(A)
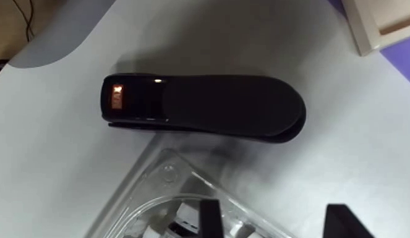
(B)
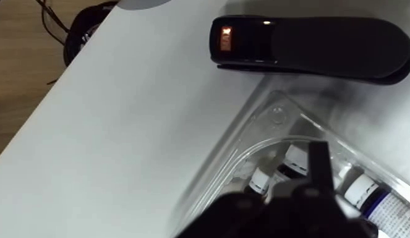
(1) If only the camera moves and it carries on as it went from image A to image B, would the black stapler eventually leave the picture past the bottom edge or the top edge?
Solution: the top edge
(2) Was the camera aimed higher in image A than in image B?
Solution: yes
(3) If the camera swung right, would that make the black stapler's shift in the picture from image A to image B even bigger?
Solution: no
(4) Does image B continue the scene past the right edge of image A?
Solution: no
